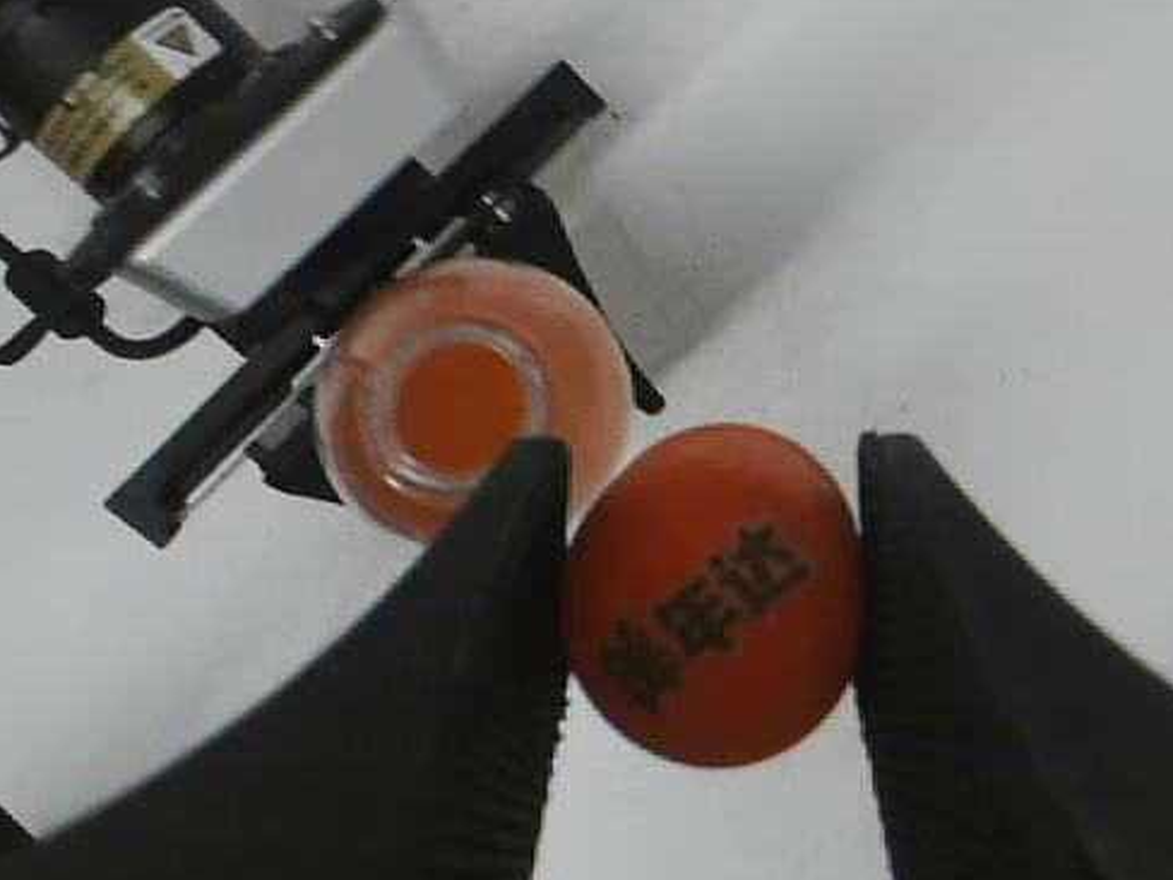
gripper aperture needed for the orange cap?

roughly 27mm

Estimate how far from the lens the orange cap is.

Roughly 104mm.

